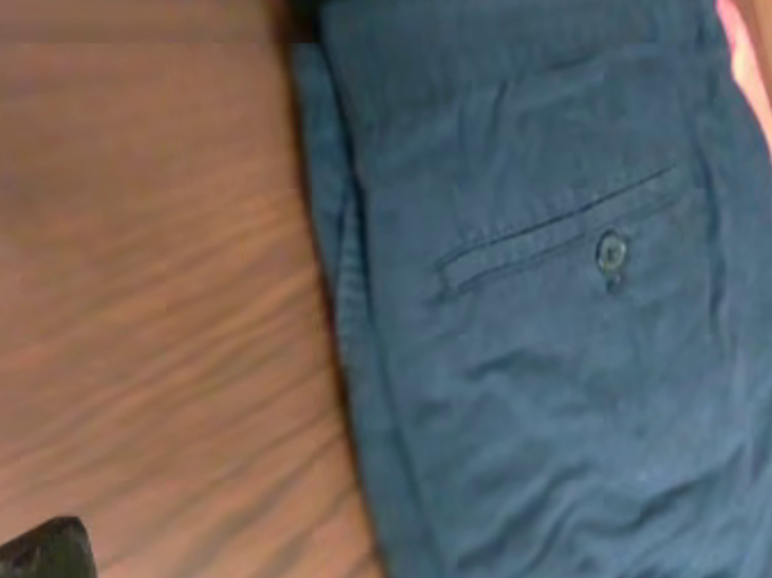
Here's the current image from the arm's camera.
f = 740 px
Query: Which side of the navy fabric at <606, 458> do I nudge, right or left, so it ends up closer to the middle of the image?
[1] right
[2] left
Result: [1]
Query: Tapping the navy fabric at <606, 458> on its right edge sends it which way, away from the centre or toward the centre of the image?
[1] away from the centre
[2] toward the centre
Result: [2]
